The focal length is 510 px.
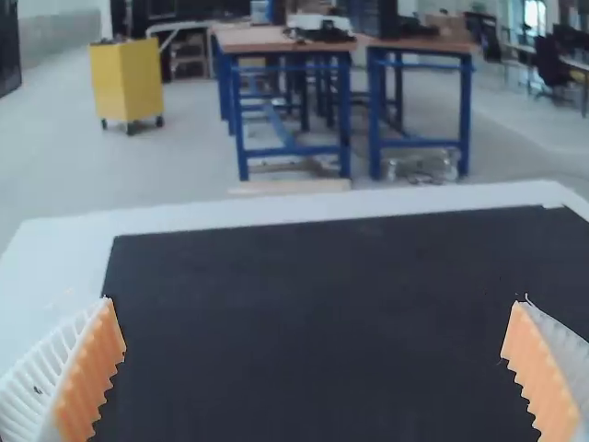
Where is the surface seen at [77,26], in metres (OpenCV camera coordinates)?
(-4.904, -4.172, 8.484)

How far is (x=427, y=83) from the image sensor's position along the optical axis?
7.102m

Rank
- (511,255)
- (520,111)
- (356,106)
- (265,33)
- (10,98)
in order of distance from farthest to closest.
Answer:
(10,98), (520,111), (356,106), (265,33), (511,255)

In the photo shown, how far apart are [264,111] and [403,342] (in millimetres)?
4219

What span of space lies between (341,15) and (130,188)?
6.345 feet

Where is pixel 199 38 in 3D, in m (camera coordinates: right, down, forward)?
(-1.810, -2.940, 7.111)

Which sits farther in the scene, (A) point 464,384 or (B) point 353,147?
(B) point 353,147

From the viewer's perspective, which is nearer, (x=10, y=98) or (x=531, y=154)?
(x=531, y=154)

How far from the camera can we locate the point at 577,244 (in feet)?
2.913

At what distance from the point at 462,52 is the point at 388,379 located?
2975mm

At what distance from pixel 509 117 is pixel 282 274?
17.789ft

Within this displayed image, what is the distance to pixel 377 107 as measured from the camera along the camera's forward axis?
10.407 ft

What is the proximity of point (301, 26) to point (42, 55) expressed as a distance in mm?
7456

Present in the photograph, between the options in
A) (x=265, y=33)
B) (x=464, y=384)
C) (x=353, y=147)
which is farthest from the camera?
(x=353, y=147)

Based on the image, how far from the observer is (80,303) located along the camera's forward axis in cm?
70.0

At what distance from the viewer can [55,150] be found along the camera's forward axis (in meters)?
4.097

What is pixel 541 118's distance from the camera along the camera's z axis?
5.640 m

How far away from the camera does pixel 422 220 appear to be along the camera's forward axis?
3.207ft

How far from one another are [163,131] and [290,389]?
436.2 cm

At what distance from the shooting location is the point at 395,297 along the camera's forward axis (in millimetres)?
730

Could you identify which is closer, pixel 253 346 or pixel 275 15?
pixel 253 346

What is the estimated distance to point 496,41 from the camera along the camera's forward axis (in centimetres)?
780.6

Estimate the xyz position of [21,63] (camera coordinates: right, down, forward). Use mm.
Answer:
(-5720, -3213, 7673)
